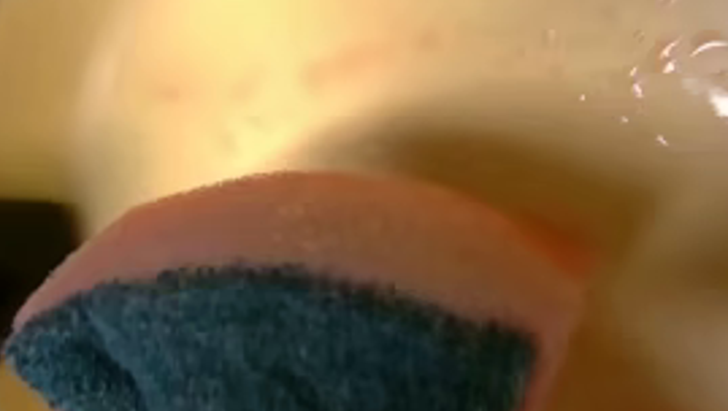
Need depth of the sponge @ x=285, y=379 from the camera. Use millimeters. 83 mm
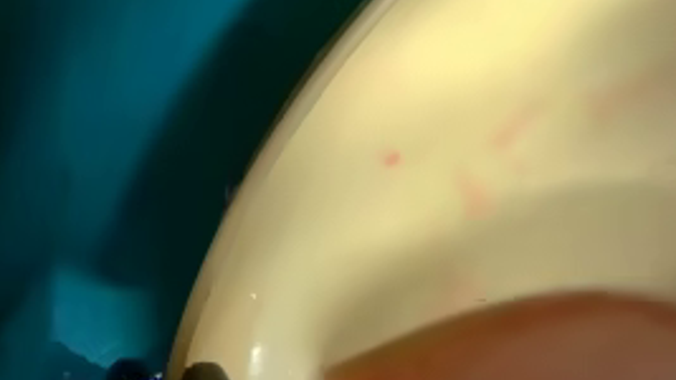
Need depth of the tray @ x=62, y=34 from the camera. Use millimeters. 91 mm
